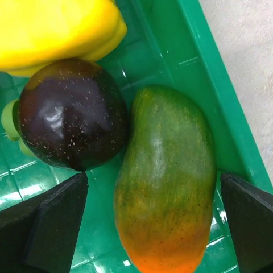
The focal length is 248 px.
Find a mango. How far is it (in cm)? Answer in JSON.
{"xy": [166, 153], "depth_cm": 13.6}
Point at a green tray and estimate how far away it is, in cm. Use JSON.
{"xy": [219, 113], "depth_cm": 14.0}
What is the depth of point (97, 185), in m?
0.182
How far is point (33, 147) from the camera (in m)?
0.130
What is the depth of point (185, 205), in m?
0.137
